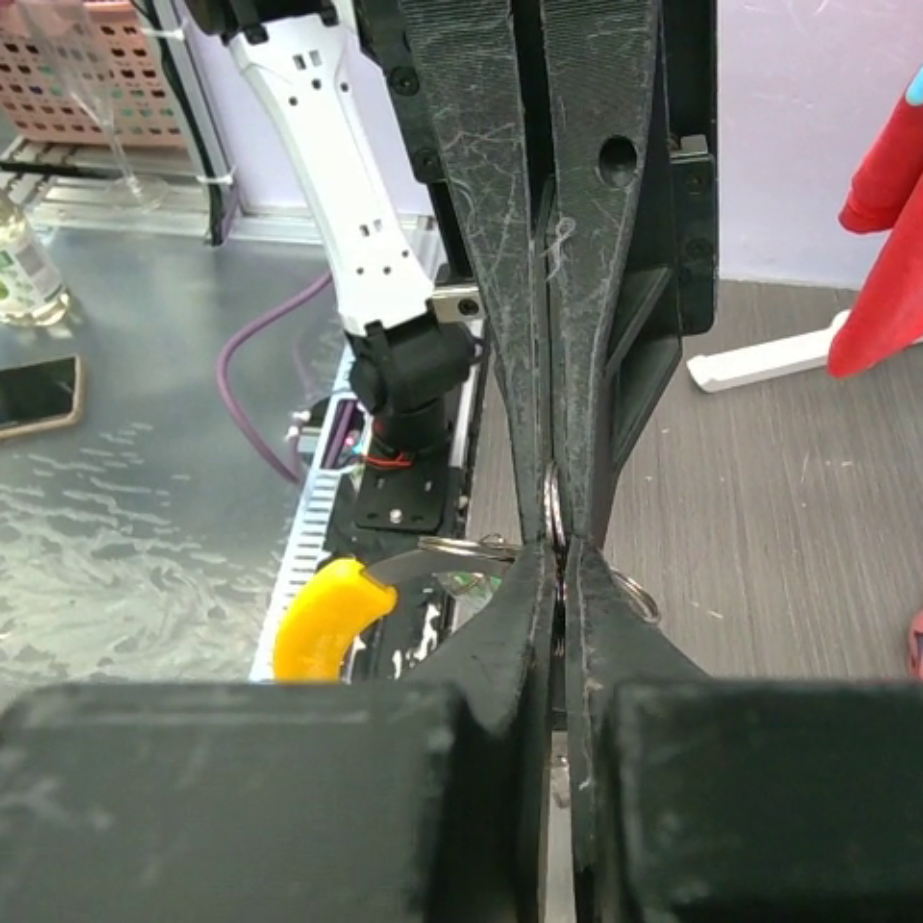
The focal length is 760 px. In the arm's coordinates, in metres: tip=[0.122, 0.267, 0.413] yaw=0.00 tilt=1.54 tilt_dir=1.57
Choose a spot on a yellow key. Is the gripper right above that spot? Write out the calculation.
Yellow key: at (341, 600)
Spot straight below the gripper: (502, 896)
Gap right in the image: about -0.047 m
Gap up in the image: about 0.003 m
Image right, in the arm's axes = (cos(yaw), sin(yaw)) = (cos(0.00), sin(0.00)) = (1.000, 0.000)
Image up, in the arm's axes = (-sin(yaw), cos(yaw)) = (0.000, 1.000)
Move = gap right * image right + gap up * image up = -0.047 * (1.000, 0.000) + 0.003 * (0.000, 1.000) = (-0.047, 0.003) m
New position = tip + move = (0.122, 0.267) + (-0.047, 0.003) = (0.075, 0.270) m
Length of the move = sqrt((-0.047)^2 + 0.003^2) = 0.047 m
Lined up (within 0.02 m)? 0.047 >= 0.02, so no
